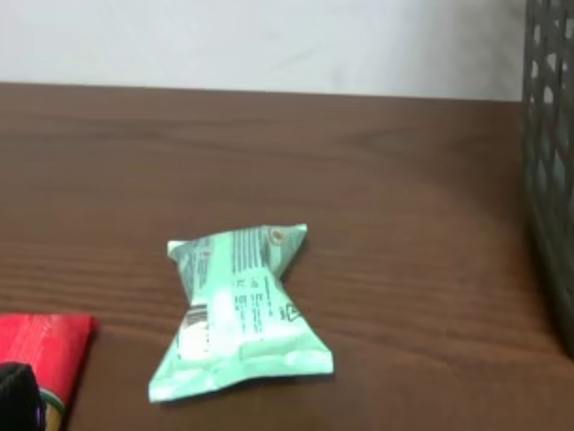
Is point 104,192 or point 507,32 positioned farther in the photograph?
point 507,32

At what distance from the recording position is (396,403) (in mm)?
306

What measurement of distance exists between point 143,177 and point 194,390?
0.244m

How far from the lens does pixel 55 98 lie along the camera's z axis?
2.157 ft

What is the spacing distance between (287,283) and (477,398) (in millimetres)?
135

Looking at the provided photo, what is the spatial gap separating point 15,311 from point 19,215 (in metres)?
0.112

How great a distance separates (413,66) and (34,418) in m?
0.574

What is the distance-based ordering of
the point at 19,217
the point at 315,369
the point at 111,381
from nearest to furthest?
1. the point at 315,369
2. the point at 111,381
3. the point at 19,217

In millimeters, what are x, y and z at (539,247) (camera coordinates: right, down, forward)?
(157, 20, 372)

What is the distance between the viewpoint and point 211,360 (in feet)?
0.993

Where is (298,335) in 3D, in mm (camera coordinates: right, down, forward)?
(6, 59, 304)

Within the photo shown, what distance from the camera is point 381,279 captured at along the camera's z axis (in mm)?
387

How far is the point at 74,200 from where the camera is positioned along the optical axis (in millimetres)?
483

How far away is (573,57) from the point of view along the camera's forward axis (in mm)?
258

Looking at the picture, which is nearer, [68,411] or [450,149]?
[68,411]

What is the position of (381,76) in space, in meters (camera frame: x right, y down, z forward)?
(0.097, -0.143, 0.617)

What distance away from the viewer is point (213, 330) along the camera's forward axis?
12.04 inches

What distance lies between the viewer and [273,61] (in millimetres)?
629

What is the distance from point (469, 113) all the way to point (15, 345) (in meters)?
0.445

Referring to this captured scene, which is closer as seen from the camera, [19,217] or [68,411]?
[68,411]

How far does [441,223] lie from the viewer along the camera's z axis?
0.434 meters

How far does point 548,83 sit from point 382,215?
16.5 cm

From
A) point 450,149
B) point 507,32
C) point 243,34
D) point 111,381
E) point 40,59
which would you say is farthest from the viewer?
point 40,59
